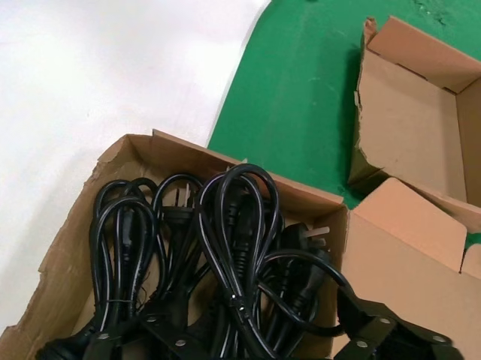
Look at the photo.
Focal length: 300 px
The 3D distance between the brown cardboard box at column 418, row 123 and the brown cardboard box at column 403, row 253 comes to 22.0 cm.
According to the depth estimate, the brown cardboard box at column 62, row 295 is 20.7 cm from the camera.
